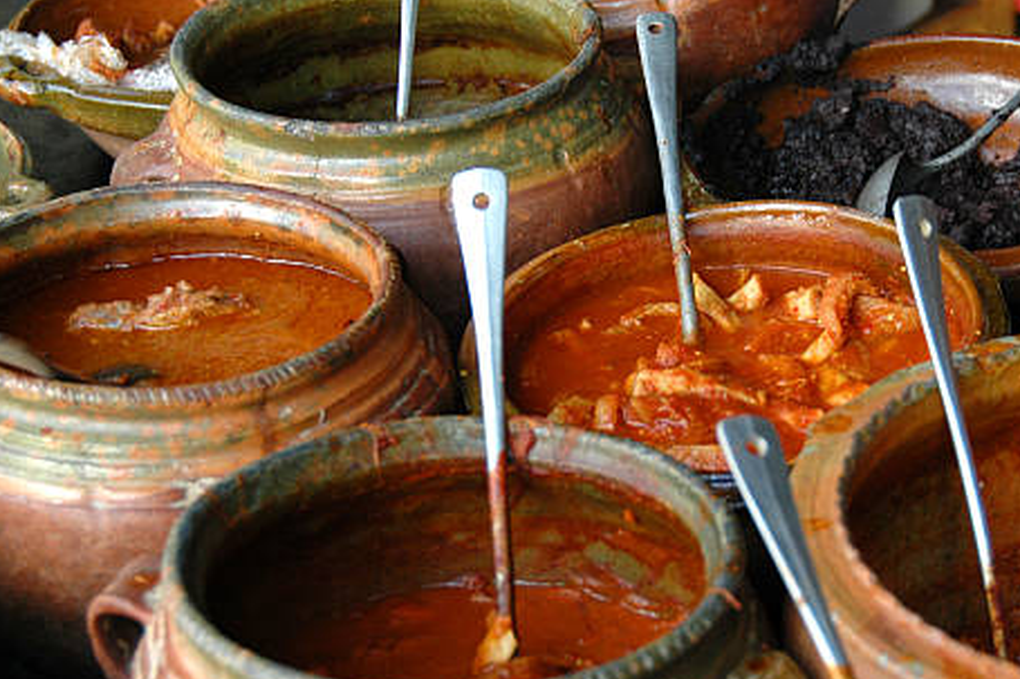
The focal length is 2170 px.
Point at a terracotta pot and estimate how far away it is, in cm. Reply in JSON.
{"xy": [736, 243], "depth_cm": 140.6}
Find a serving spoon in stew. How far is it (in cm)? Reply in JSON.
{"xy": [487, 335], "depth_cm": 108.2}
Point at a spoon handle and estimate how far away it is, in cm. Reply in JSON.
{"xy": [944, 375], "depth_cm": 107.7}
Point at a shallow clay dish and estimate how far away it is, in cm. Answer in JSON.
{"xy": [971, 101], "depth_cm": 171.5}
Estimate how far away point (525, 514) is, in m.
1.103
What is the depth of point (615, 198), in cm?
139.9
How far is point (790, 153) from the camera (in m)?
1.639
